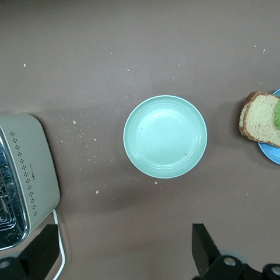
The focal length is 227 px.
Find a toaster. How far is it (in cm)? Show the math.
Location: (23, 169)
Opposite edges: (6, 114), (6, 249)
Apparent size = 249 - 114 = 135 px
True size ~ 24.7 cm
Distance from the camera = focal length * true size / apparent size = 227 * 24.7 / 135 = 41.5 cm
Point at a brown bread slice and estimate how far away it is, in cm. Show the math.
Location: (261, 119)
Opposite edges: (258, 141), (271, 94)
Apparent size = sqrt((271 - 258)**2 + (141 - 94)**2) = 49 px
True size ~ 10.8 cm
Distance from the camera = focal length * true size / apparent size = 227 * 10.8 / 49 = 50.0 cm
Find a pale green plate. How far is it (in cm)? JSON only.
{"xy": [165, 137], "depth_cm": 55.1}
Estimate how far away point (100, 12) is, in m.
0.520
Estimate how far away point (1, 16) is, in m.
0.521
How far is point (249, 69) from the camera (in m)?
0.537
